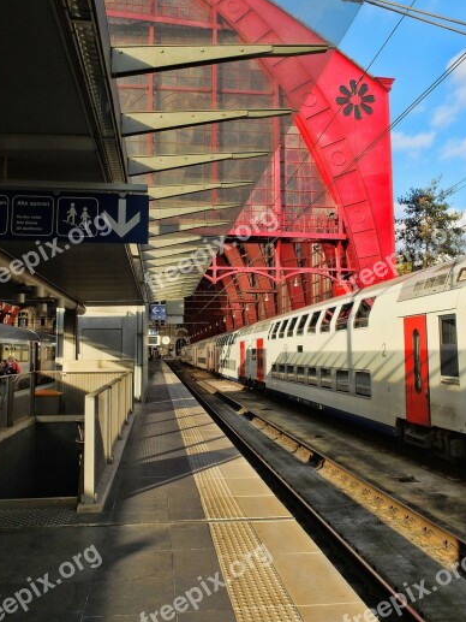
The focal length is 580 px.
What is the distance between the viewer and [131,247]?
39.3ft

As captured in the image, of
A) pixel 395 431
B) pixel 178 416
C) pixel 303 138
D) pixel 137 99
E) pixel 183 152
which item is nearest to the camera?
pixel 137 99

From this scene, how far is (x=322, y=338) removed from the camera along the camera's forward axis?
1576 centimetres

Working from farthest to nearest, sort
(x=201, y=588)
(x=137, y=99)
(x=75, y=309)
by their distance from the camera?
(x=75, y=309) → (x=137, y=99) → (x=201, y=588)

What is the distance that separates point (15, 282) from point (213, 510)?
10353 millimetres

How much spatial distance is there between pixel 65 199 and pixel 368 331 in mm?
7248

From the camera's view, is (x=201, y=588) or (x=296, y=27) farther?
(x=296, y=27)

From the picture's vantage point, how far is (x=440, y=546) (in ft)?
21.8

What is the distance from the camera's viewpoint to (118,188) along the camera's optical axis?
297 inches

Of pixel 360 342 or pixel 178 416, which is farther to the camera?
pixel 178 416

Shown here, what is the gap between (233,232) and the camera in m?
31.8

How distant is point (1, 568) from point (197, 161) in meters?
5.80

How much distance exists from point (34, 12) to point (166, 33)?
2.53 meters

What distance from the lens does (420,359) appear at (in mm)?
9948

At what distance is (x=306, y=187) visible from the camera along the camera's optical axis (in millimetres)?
36941

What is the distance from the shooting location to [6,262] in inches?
471

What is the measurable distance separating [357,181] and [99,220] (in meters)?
29.5

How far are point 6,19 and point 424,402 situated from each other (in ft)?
27.3

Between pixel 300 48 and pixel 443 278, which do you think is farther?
pixel 443 278

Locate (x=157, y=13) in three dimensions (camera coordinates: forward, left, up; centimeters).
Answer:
(629, 83, 328)

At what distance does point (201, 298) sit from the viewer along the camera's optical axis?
6442 centimetres

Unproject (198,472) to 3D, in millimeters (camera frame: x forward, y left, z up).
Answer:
(8514, 497, -2340)

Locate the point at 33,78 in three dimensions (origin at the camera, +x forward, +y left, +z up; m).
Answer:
(5.06, 1.77, 2.05)
